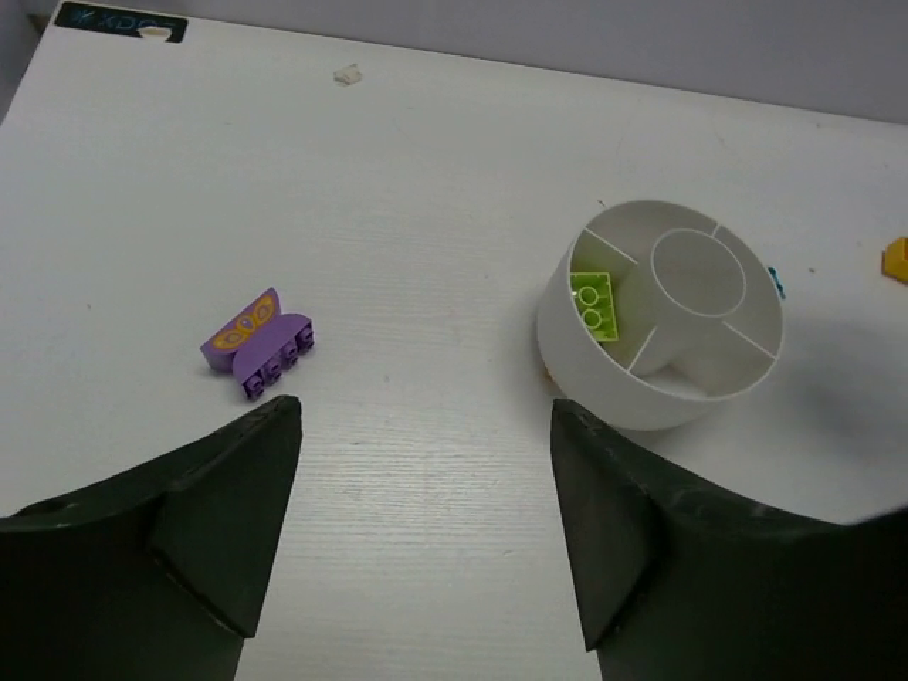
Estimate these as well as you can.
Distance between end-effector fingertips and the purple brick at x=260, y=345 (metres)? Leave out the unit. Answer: 0.245
